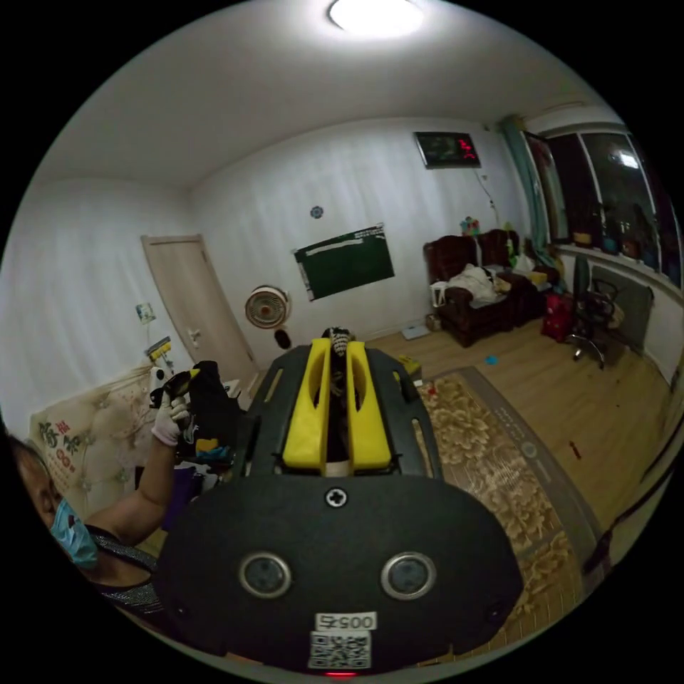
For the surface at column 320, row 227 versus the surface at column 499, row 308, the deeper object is the surface at column 320, row 227.
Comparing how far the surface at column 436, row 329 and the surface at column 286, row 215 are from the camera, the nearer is the surface at column 286, row 215.
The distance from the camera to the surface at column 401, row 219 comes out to 2.40 m.
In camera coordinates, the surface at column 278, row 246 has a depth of 2.57 m.
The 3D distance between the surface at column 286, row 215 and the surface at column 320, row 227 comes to 0.53 m.
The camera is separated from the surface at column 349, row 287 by 2.88 m.
